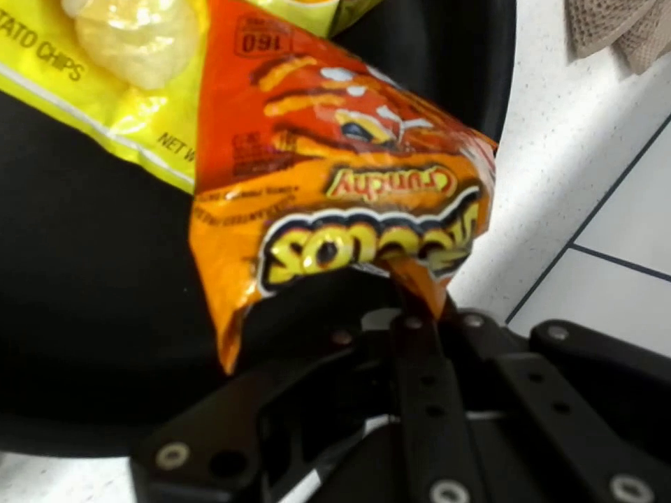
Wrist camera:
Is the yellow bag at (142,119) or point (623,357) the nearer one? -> point (623,357)
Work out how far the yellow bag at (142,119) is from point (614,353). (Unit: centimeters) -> 16.4 cm
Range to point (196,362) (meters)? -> I'd say 0.237 m.
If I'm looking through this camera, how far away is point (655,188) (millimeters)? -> That's 413 mm.
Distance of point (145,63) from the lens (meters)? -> That's 0.172 m.
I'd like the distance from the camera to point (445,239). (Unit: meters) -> It's 0.138 m away.
